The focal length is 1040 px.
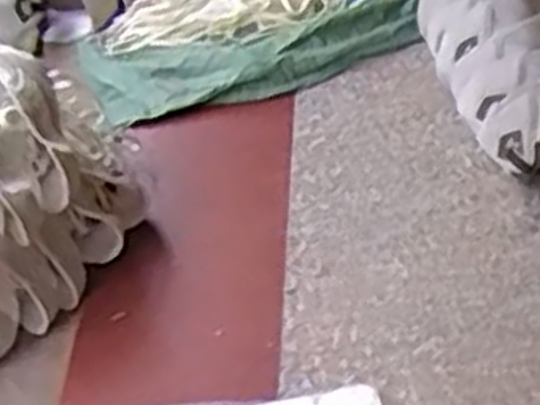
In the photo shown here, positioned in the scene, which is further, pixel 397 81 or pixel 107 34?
pixel 107 34

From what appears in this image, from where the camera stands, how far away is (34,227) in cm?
108.8

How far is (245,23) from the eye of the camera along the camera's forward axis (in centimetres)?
138.9

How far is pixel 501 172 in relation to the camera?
113.7 centimetres

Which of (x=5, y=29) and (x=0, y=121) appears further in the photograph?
(x=5, y=29)

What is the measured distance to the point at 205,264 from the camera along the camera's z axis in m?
1.144

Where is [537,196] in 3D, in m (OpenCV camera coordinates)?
(0.293, -0.006, 1.119)

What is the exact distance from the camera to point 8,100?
1053 mm

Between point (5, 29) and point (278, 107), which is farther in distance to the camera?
point (5, 29)

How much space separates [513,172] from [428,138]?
13.3 cm

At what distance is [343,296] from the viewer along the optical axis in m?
1.075

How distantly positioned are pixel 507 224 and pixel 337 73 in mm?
332

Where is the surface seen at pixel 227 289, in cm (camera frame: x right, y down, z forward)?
(-4.3, 9.1, 110.7)

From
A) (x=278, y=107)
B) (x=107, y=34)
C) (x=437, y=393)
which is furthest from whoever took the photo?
(x=107, y=34)

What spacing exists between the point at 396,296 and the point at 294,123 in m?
0.290

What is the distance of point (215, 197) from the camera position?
47.96 inches

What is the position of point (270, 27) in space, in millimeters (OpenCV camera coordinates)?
(1, -233, 1380)

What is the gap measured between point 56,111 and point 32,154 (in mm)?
73

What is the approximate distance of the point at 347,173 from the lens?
119.5cm

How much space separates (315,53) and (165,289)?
0.382m

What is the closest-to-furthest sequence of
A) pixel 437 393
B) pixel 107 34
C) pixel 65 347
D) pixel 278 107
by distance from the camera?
pixel 437 393 → pixel 65 347 → pixel 278 107 → pixel 107 34

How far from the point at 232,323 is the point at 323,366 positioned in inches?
4.35

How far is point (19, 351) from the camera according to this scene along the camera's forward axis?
3.702 feet
